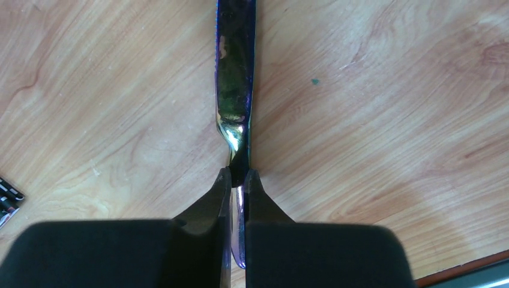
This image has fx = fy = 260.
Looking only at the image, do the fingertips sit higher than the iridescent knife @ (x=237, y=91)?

no

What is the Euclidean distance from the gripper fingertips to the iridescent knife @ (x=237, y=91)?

5.0 centimeters

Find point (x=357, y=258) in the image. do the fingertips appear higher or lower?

higher

